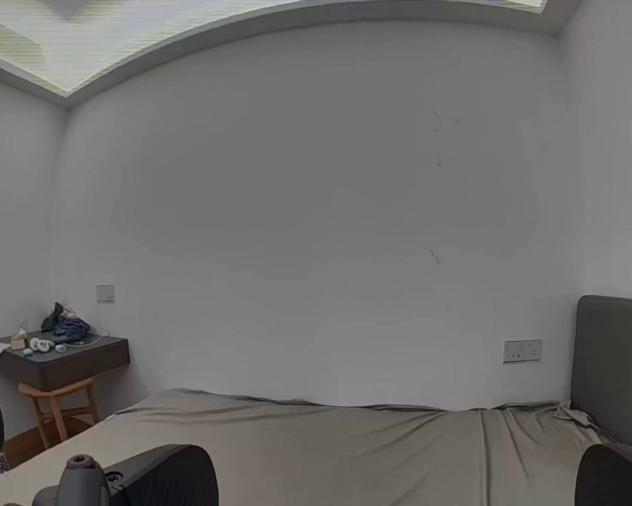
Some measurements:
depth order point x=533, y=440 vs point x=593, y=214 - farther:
point x=593, y=214
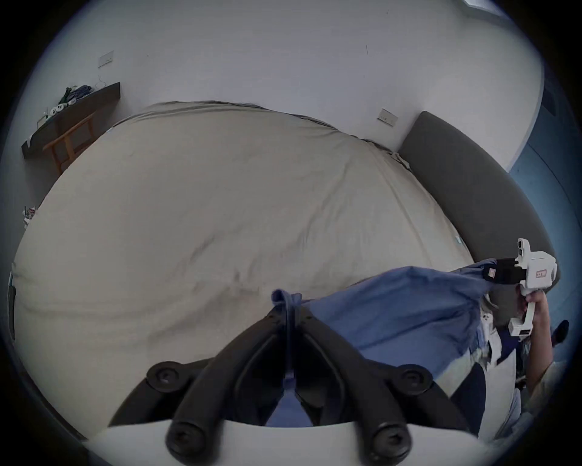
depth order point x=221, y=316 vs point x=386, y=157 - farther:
point x=386, y=157
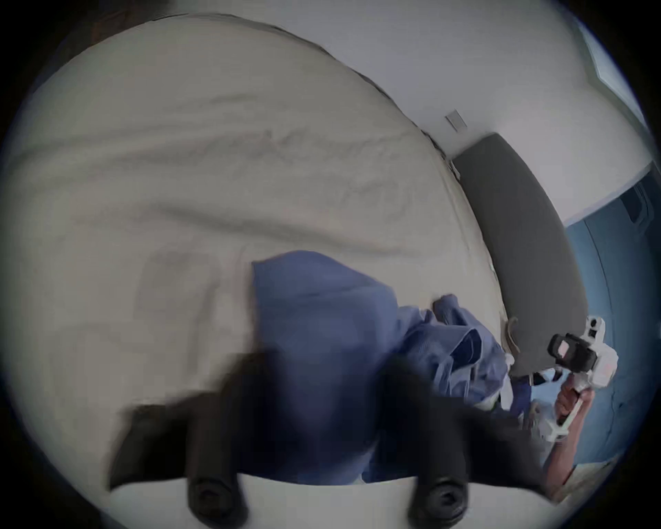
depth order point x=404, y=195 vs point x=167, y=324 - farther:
point x=404, y=195
